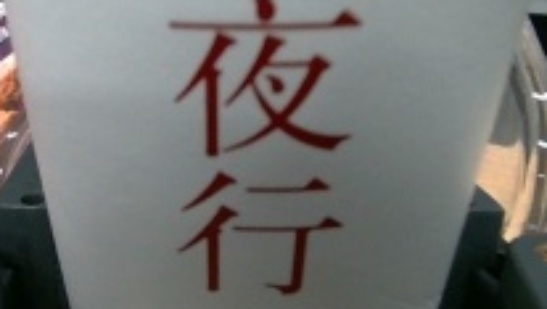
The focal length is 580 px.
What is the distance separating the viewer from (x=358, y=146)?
0.180ft

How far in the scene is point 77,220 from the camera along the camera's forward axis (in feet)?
0.198

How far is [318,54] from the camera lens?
0.049m

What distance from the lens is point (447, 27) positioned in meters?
0.050

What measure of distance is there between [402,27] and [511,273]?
4.1 cm

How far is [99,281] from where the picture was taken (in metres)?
0.064

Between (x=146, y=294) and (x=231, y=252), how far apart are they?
0.012 metres

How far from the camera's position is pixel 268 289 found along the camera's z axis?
0.205ft

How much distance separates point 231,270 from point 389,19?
0.030m

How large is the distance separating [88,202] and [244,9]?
27 mm

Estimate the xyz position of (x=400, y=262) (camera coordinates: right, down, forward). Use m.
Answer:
(0.013, 0.011, 0.064)

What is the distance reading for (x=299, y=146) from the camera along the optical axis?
54mm

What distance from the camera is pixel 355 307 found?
2.60 inches

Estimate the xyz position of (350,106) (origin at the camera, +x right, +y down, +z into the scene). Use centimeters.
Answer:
(0.6, -0.4, 5.3)

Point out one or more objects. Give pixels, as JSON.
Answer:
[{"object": "clear rounded plate", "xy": [540, 149]}]
